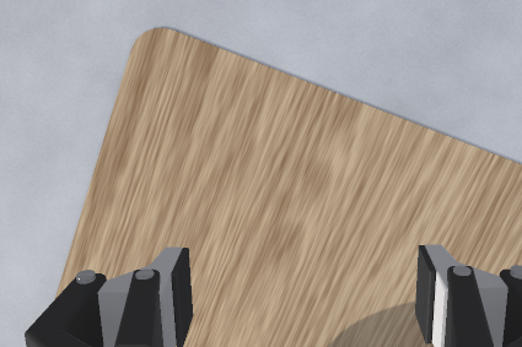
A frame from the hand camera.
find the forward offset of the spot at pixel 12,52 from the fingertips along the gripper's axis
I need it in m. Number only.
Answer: 0.075
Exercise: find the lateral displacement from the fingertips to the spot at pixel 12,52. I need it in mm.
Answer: left 115
